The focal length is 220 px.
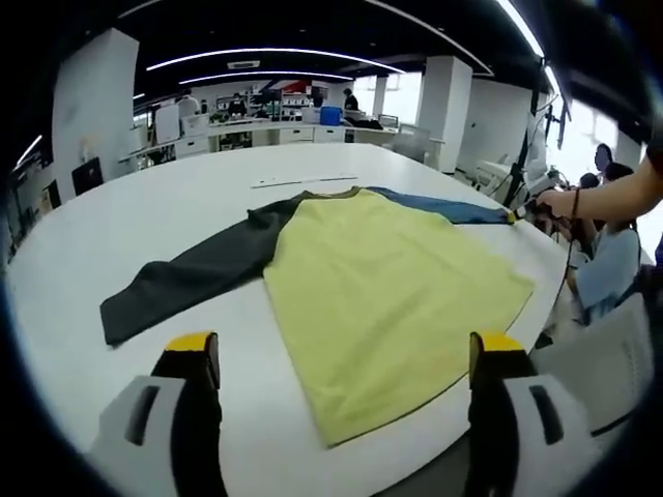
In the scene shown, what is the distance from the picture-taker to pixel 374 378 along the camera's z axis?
0.16 metres

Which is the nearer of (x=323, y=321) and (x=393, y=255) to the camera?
(x=323, y=321)

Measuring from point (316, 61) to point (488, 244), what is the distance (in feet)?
22.24

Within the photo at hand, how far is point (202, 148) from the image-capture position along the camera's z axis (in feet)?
5.56

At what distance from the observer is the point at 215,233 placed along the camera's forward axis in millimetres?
318

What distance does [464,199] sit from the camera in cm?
57.2

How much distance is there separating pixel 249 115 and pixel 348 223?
5690 millimetres

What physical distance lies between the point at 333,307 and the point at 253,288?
0.309 ft

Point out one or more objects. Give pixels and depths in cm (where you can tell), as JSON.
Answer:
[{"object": "shirt", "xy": [388, 285], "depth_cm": 25.4}, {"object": "white table", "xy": [124, 223]}, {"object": "blue sleeve", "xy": [445, 210]}, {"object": "dark grey sleeve", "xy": [197, 280], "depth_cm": 22.2}]

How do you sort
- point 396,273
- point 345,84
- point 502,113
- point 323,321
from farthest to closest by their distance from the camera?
point 345,84 → point 502,113 → point 396,273 → point 323,321

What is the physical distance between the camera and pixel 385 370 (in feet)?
0.54

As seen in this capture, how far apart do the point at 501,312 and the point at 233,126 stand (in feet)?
9.93

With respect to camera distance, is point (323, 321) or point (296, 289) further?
point (296, 289)

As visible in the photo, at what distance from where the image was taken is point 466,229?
0.41 m

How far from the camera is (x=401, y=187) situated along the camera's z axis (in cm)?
57.0

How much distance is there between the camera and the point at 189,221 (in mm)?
344

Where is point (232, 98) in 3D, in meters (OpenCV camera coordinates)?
(-2.789, -3.749, 4.216)

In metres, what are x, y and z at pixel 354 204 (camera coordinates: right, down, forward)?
(0.027, -0.077, 0.420)
